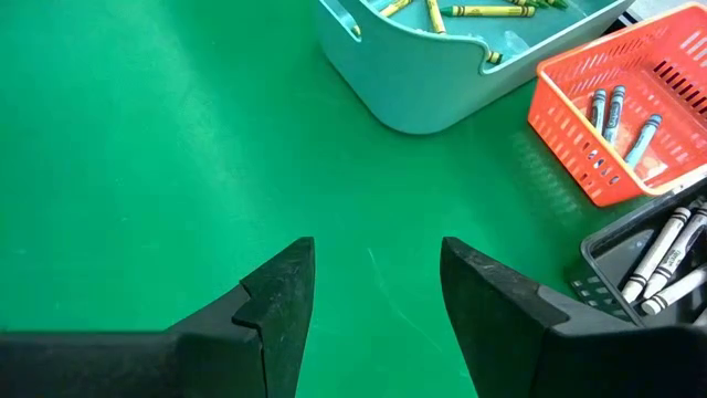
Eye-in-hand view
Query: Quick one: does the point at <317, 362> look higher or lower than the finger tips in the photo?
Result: Lower
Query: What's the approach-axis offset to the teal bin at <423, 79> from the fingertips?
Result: 12.9 centimeters
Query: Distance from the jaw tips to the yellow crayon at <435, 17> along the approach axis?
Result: 27.5 centimeters
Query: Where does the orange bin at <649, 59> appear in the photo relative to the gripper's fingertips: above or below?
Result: Above
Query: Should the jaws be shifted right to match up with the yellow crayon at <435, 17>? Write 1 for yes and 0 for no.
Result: 1
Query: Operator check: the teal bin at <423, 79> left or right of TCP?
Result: Right
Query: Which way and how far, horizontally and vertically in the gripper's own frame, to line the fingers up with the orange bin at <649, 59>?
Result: Right 24.2 centimeters and up 5.8 centimeters
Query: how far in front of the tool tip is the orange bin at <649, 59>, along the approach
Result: 22.8 centimeters
